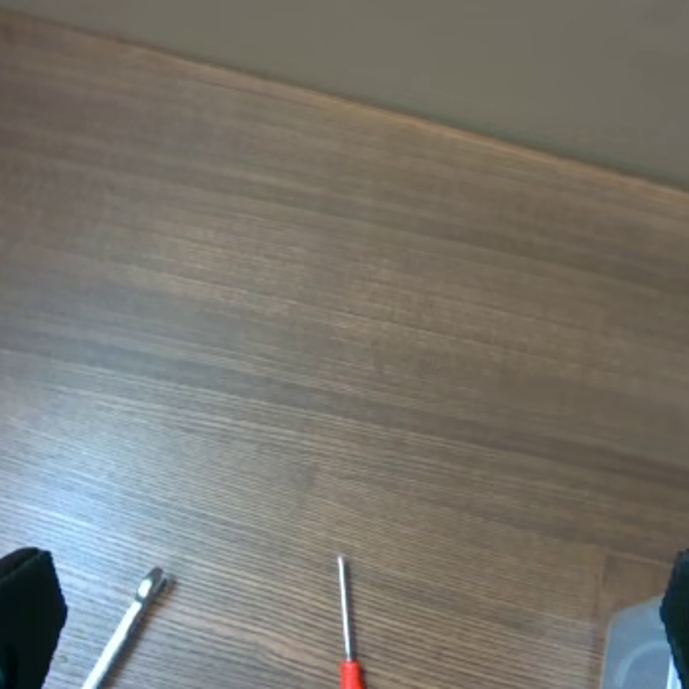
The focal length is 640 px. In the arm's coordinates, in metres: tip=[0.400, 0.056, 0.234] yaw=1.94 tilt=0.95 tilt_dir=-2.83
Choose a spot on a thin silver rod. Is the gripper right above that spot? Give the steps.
Thin silver rod: pixel (348, 626)
Where the gripper would land: (326, 658)
Gap right in the image ≈ 0.011 m
Gap up in the image ≈ 0.014 m
Image right, in the arm's axes = (cos(yaw), sin(yaw)) = (cos(1.94), sin(1.94)) = (-0.361, 0.933)
Image up, in the arm's axes = (-sin(yaw), cos(yaw)) = (-0.933, -0.361)
Move = gap right × image right + gap up × image up = 0.011 × (-0.361, 0.933) + 0.014 × (-0.933, -0.361) = (-0.017, 0.005) m
Goal = tip + move = (0.400, 0.056) + (-0.017, 0.005) = (0.383, 0.061) m
Distance to move = √((-0.017)² + 0.005²) = 0.018 m
Lined up (within 0.02 m)? 0.018 < 0.02, so yes
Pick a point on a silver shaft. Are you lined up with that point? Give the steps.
Silver shaft: pixel (154, 581)
Where the gripper would land: (326, 658)
Gap right in the image ≈ -0.088 m
Gap up in the image ≈ 0.034 m
Image right, in the arm's axes = (cos(yaw), sin(yaw)) = (cos(1.94), sin(1.94)) = (-0.361, 0.933)
Image up, in the arm's axes = (-sin(yaw), cos(yaw)) = (-0.933, -0.361)
Move = gap right × image right + gap up × image up = -0.088 × (-0.361, 0.933) + 0.034 × (-0.933, -0.361) = (0.000, -0.094) m
Goal = tip + move = (0.400, 0.056) + (0.000, -0.094) = (0.400, -0.038) m
Distance to move = √(0.000² + (-0.094)²) = 0.094 m
Lined up (within 0.02 m)? 0.094 ≥ 0.02, so no
